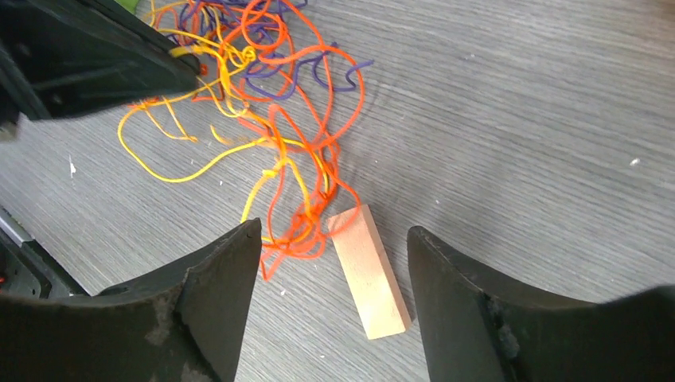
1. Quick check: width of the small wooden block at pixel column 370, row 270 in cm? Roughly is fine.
3 centimetres.
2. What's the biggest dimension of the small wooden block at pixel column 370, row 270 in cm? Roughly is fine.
8 centimetres.
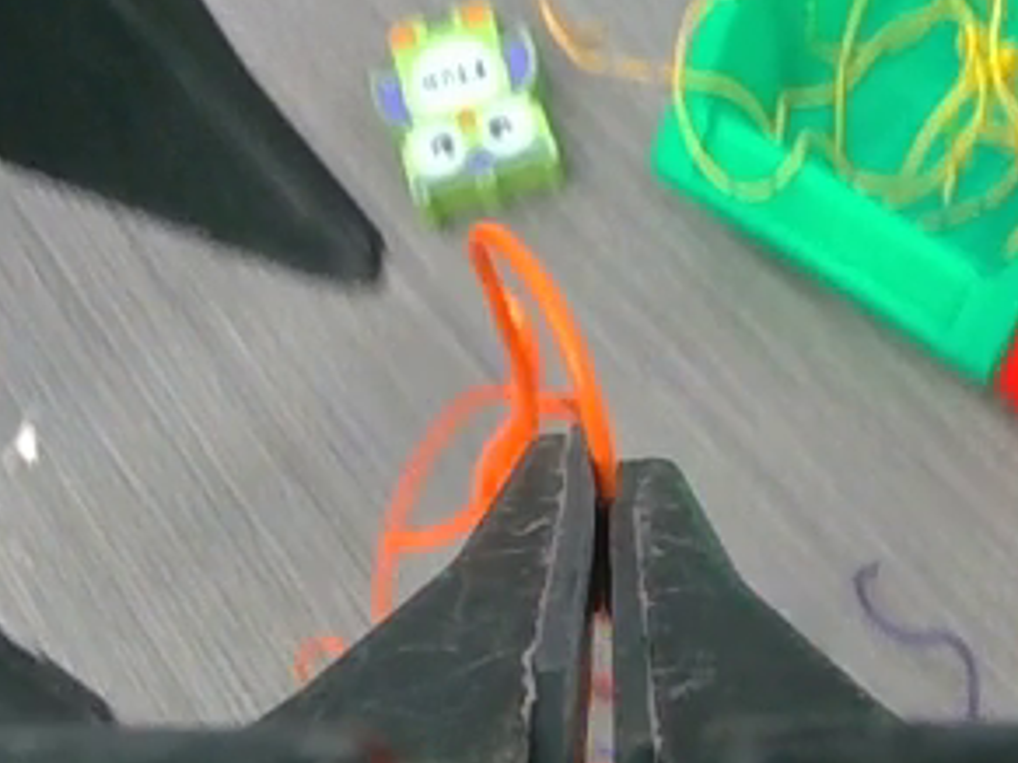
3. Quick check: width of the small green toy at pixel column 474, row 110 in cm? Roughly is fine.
5 centimetres.
